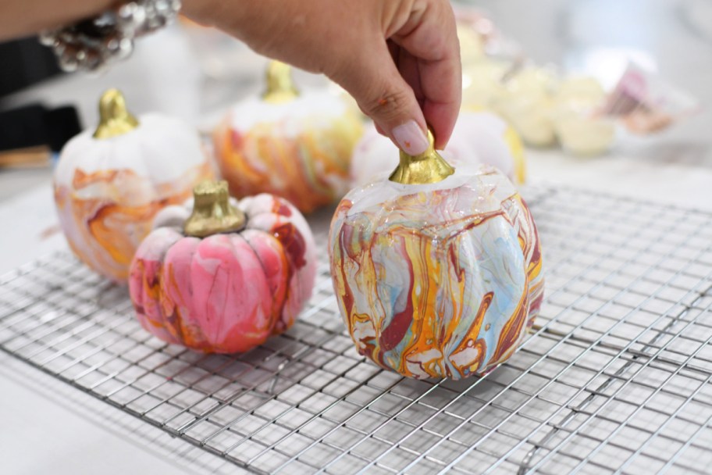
Across, is the pink marbled pumpkin near 224,278 bigger than 7.5 inches? (Y/N) N
Width across the marbled pumpkin near 437,273, please. I need it in inches. A rough figure will do. Tell me briefly. The marbled pumpkin near 437,273 measures 3 inches across.
Depth estimate for the pink marbled pumpkin near 224,278, please. I need it in inches. A rough figure will do. Use a full sentence. Seen from the camera, the pink marbled pumpkin near 224,278 lies at a depth of 21 inches.
What's the distance between the pink marbled pumpkin near 224,278 and the gold pumpkin stem near 422,166? I need it in inches. A rough figure will do. Use a full sentence. distance from the pink marbled pumpkin near 224,278 to the gold pumpkin stem near 422,166 is roughly 4 inches
